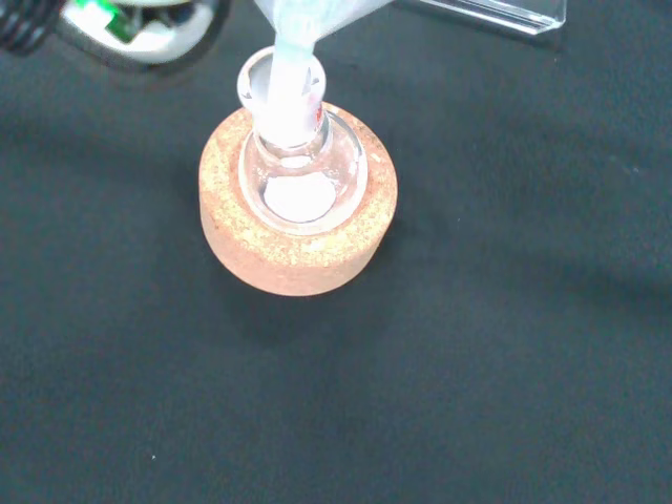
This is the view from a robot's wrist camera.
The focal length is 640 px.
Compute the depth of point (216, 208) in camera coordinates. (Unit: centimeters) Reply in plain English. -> Somewhere near 24.0 centimetres.
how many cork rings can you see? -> just one
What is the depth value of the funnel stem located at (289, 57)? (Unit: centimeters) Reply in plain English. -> The funnel stem located at (289, 57) sits about 18.8 centimetres away.
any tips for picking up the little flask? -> grip it gently and keep it upright, since it looks like glass and has something sitting in its neck.
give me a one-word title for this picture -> labware
